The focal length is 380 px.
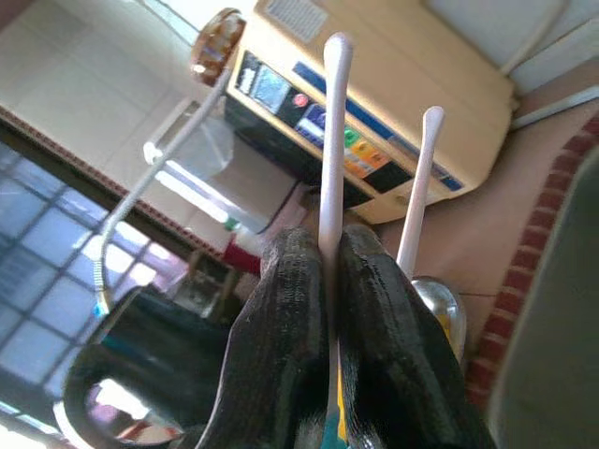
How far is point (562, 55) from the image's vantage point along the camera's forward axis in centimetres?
35.9

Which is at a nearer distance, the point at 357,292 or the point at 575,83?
the point at 357,292

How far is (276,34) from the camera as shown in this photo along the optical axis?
1.056ft

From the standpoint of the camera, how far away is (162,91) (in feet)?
3.538

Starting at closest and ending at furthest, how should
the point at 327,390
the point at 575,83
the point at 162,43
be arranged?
the point at 327,390
the point at 575,83
the point at 162,43

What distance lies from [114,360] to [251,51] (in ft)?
1.364

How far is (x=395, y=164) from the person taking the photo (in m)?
0.381

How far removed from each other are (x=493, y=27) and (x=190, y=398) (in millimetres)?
567

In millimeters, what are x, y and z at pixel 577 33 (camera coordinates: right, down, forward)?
(256, -169, 337)

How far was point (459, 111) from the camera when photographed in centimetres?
35.4

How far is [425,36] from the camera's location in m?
0.365

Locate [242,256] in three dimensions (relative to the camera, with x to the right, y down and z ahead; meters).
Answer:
(-0.116, 0.081, 0.792)

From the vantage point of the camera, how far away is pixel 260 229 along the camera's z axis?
1.852 feet

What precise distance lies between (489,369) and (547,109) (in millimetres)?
249

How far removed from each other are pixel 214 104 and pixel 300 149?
4.81 inches

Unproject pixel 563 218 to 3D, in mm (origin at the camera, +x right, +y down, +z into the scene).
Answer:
(211, 0, 291)

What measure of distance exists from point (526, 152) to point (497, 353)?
0.199m

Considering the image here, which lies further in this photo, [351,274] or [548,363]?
[548,363]

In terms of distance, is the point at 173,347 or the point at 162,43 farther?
the point at 162,43

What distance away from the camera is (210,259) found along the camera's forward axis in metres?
0.815

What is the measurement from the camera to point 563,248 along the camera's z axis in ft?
0.937

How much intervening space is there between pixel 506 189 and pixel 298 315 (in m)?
0.353

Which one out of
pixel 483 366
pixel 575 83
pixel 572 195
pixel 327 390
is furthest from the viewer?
pixel 575 83
